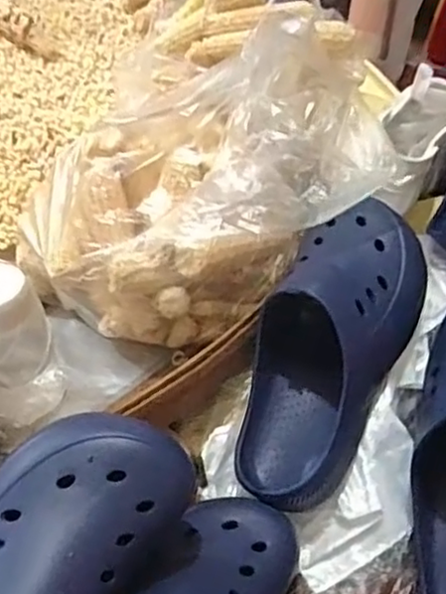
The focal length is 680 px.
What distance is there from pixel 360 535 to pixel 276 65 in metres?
0.415

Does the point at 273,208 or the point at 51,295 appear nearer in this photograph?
the point at 273,208

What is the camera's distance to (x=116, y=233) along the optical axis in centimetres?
62.0

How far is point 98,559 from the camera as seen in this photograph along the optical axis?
40.5cm

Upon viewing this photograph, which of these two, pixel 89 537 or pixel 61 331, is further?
pixel 61 331

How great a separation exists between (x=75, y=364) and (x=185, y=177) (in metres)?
0.206

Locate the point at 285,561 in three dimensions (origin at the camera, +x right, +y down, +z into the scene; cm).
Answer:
(4.8, 20.3, 50.4)

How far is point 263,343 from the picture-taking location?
57.6 cm

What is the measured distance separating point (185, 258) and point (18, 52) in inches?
25.67

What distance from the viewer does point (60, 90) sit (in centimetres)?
96.7

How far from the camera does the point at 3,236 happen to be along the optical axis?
2.642ft

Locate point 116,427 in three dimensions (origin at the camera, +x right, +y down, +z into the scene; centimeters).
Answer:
(-7.2, 8.8, 45.0)

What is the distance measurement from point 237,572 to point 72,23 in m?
0.953

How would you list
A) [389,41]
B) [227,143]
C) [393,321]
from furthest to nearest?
1. [389,41]
2. [227,143]
3. [393,321]

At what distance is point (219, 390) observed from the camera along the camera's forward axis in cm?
62.3

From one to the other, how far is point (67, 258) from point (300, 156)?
0.224 meters

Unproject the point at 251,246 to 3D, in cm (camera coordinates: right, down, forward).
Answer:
(2.5, -4.2, 59.8)

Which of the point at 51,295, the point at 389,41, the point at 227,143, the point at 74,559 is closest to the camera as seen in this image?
the point at 74,559

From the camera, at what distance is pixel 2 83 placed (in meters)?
0.969

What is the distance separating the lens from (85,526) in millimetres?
413

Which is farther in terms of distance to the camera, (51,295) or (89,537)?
(51,295)

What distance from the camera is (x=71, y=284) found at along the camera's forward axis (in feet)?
1.997

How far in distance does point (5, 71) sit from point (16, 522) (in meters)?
0.764
